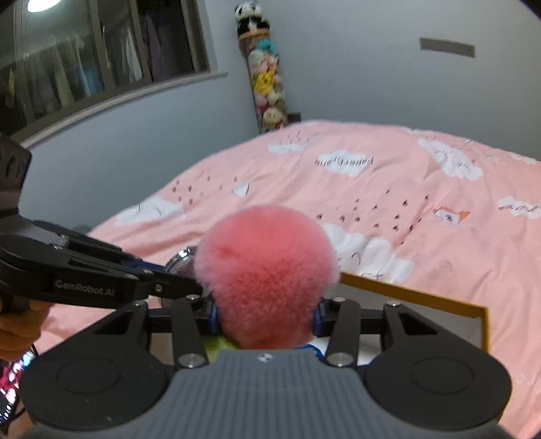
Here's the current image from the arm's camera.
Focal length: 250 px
Between point (81, 142) and point (370, 198), the one that lies farther from the camera is point (81, 142).
Given point (88, 115) and point (476, 165), the farther one from the lens is point (88, 115).
The estimated distance from point (167, 220) to point (81, 142) is 102.2 cm.
The depth of point (167, 220) is 52.0 cm.
Seen from the camera, point (205, 304) lies at a depth of 10.4 cm.
The actual distance between point (228, 86) and point (88, 115) is close to 115.3 cm.
In camera coordinates, point (228, 86) has a depth of 180.3 cm.
